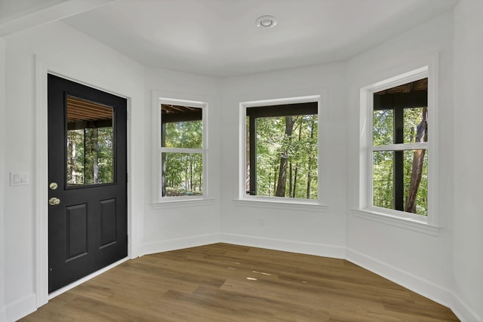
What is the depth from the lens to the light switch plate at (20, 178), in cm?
200.8
